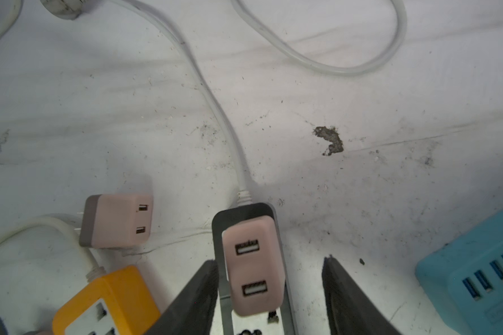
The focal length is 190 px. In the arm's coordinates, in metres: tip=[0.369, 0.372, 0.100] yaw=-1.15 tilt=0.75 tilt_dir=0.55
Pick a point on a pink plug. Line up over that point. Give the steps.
Pink plug: at (252, 268)
Where the gripper would land: (266, 268)
Gap right in the picture ≈ -0.007 m
Gap up in the picture ≈ 0.000 m
Picture right, in the arm's axes = (cos(yaw), sin(yaw)) = (cos(-1.15), sin(-1.15)) = (0.408, -0.913)
Picture up, in the arm's axes = (-sin(yaw), cos(yaw)) = (0.913, 0.408)
Move = gap right * picture right + gap up * picture up = -0.007 * (0.408, -0.913) + 0.000 * (0.913, 0.408) = (-0.003, 0.006) m
Target = tip + move = (0.369, 0.372) + (-0.003, 0.006) = (0.366, 0.378) m
Length of the move = sqrt((-0.003)^2 + 0.006^2) = 0.007 m
Already lined up (within 0.02 m)? 0.007 < 0.02, so yes
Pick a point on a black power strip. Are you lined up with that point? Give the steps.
Black power strip: at (246, 209)
Where the gripper would land: (266, 268)
Gap right in the picture ≈ -0.020 m
Gap up in the picture ≈ 0.029 m
Picture right, in the arm's axes = (cos(yaw), sin(yaw)) = (cos(-1.15), sin(-1.15)) = (0.408, -0.913)
Picture up, in the arm's axes = (-sin(yaw), cos(yaw)) = (0.913, 0.408)
Move = gap right * picture right + gap up * picture up = -0.020 * (0.408, -0.913) + 0.029 * (0.913, 0.408) = (0.018, 0.030) m
Target = tip + move = (0.369, 0.372) + (0.018, 0.030) = (0.387, 0.402) m
Length of the move = sqrt(0.018^2 + 0.030^2) = 0.035 m
Lined up (within 0.02 m)? 0.035 >= 0.02, so no
